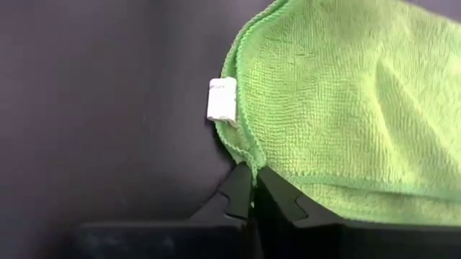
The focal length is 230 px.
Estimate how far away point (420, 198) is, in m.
0.12
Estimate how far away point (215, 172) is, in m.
0.11
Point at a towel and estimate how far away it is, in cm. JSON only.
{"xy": [343, 65], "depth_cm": 13.2}
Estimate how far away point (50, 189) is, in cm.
9.6
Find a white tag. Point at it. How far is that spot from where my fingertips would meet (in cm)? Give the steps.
Where the fingertips would meet: at (253, 170), depth ≈ 10.9 cm
White tag: at (221, 111), depth ≈ 11.1 cm
Forward = object depth − fingertip depth = 11.1 − 10.9 = 0.2 cm
Right of the fingertips ≈ -1.5 cm
Down from the fingertips ≈ -2.8 cm
Straight-line distance = √(forward² + right² + down²) = √(0.2² + (-1.5)² + (-2.8)²) = 3.2 cm
